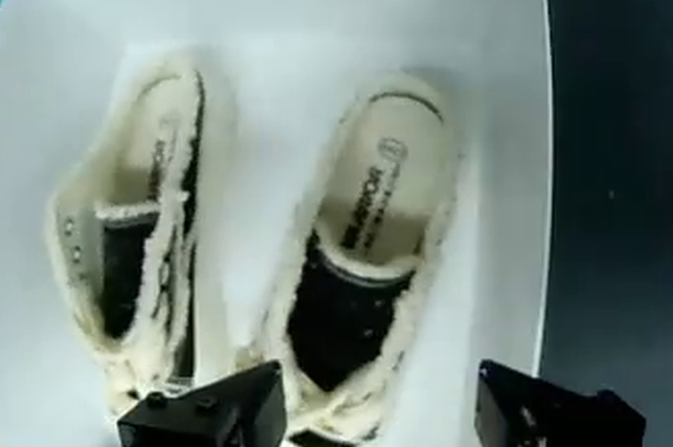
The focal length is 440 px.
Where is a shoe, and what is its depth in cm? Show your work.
Location: (351, 290)
Edges: (284, 258), (424, 305)
Apparent size = √((424 - 284)² + (305 - 258)²) = 148 px
Real size ≈ 7.7 cm
Distance from the camera = focal length · real size / apparent size = 440 · 7.7 / 148 = 22.9 cm
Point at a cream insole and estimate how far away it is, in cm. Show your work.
Location: (388, 177)
Edges: (337, 158), (439, 201)
Apparent size = √((439 - 337)² + (201 - 158)²) = 111 px
Real size ≈ 6.3 cm
Distance from the camera = focal length · real size / apparent size = 440 · 6.3 / 111 = 25.0 cm
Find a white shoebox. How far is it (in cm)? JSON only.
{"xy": [292, 7], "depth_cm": 24.0}
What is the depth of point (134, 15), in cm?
24.0
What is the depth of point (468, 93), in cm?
28.3
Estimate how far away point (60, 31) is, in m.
0.223
